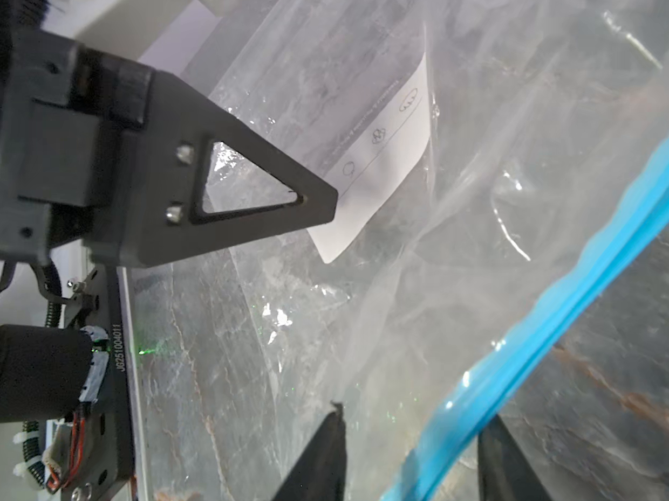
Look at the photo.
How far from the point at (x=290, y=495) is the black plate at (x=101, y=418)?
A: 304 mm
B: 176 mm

A

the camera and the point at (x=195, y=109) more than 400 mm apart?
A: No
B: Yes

A

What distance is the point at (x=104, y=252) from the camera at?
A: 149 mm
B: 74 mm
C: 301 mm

A

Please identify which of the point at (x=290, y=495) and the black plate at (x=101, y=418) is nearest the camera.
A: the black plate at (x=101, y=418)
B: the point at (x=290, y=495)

B

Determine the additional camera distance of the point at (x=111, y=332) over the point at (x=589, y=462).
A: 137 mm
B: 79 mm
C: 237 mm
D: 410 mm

C

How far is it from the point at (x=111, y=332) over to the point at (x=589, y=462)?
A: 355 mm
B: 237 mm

A

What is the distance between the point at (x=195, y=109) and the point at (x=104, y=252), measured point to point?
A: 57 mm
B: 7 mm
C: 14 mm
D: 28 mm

A

